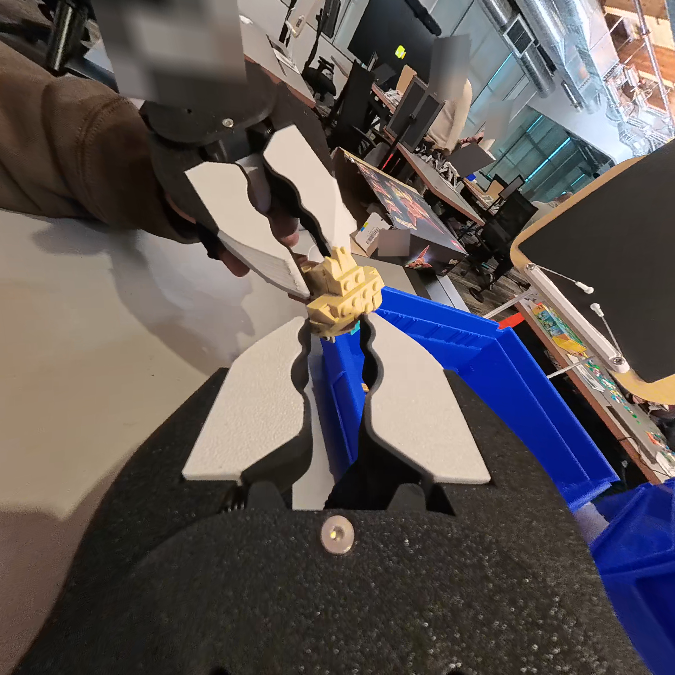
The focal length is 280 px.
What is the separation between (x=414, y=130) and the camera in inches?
70.72

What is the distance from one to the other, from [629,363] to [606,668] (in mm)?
525

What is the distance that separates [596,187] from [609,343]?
267mm

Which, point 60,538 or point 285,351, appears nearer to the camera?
point 285,351

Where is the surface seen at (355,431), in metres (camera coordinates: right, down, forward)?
(0.015, 0.077, 0.231)

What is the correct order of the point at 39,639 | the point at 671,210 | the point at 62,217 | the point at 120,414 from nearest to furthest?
the point at 39,639 → the point at 120,414 → the point at 62,217 → the point at 671,210

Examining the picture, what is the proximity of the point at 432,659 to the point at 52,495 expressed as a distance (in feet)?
0.671

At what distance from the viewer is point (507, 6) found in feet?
16.022

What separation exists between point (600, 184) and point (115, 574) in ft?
2.287

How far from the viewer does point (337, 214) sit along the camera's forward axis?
151 mm

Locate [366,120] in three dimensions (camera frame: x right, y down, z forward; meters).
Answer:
(0.311, -2.296, 3.000)

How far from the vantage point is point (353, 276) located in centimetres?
13.6

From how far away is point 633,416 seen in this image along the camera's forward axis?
143.0 centimetres

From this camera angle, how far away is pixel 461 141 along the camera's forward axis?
299.0 centimetres

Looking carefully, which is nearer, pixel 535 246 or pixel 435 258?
pixel 535 246

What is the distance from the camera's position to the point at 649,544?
0.621 feet

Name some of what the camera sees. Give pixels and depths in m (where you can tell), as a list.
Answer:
- printed box (412, 208)
- grey table (91, 328): 0.209 m
- blue bin (475, 347): 0.430 m

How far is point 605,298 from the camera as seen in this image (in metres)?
0.431
